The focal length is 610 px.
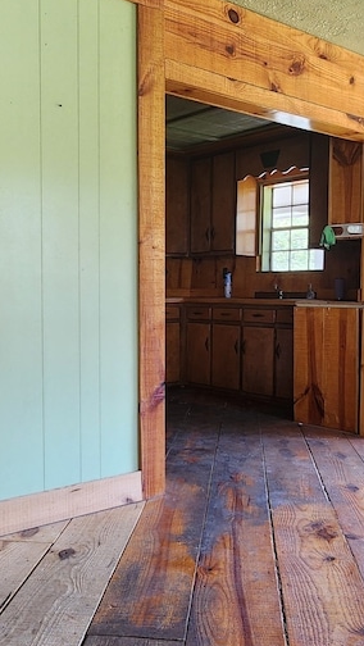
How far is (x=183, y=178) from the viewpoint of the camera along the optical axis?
262 inches

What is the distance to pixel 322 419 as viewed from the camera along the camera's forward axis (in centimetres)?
447

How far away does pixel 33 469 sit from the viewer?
2.43 metres

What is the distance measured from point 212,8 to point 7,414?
2.14 meters

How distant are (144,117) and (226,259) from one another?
3.64 m

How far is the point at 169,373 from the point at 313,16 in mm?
4034

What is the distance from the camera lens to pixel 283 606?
1.81 meters

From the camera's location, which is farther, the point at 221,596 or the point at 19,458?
the point at 19,458

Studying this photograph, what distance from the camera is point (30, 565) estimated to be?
206 cm

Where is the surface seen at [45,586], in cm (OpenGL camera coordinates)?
(-43, -84, -191)

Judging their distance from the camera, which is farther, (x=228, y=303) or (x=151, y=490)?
(x=228, y=303)

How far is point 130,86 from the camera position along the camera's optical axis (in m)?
2.69

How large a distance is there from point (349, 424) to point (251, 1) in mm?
2755

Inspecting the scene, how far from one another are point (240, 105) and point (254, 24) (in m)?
0.40

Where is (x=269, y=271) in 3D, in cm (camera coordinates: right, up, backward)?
(85, 50, -589)

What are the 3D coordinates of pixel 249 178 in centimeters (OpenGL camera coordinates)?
(67, 143, -607)

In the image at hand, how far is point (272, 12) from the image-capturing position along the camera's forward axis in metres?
3.13

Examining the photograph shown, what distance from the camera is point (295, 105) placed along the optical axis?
11.1 ft

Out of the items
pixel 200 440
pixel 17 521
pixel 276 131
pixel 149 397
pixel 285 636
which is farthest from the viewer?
pixel 276 131

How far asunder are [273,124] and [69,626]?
4.85 m

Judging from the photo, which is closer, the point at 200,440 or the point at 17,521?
the point at 17,521

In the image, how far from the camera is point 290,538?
235cm

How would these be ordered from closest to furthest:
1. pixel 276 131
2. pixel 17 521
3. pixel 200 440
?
pixel 17 521 → pixel 200 440 → pixel 276 131
